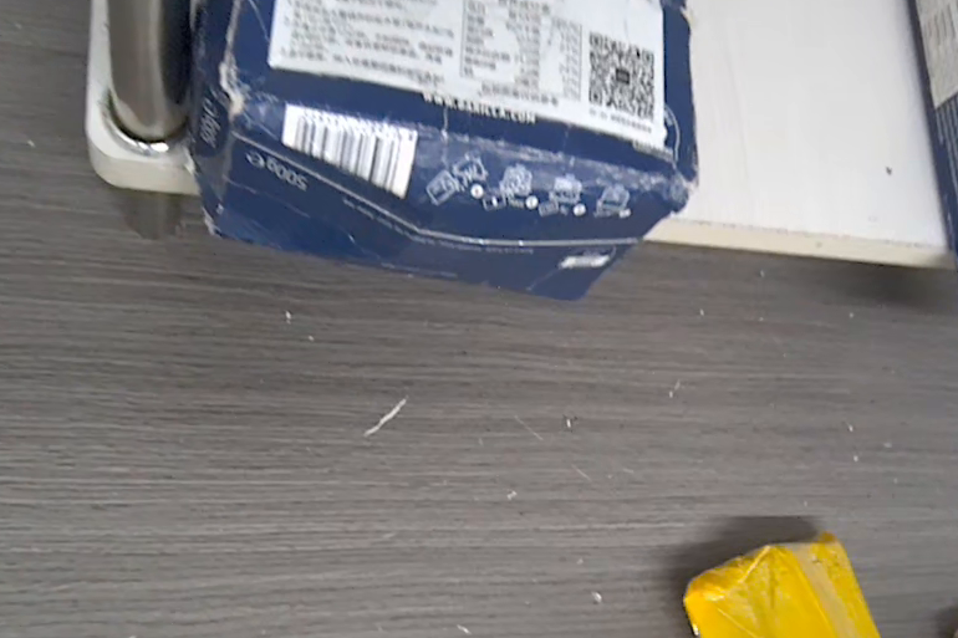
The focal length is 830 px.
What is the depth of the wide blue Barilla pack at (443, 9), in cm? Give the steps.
True span ≈ 14.8 cm
Edges: (198, 9), (684, 9)
Span in the image = 684 - 198 = 486 px
Depth = focal length * true span / span in the image = 830 * 14.8 / 486 = 25.3 cm
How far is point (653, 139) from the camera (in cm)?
24.2
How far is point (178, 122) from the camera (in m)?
0.276
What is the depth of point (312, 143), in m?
0.222
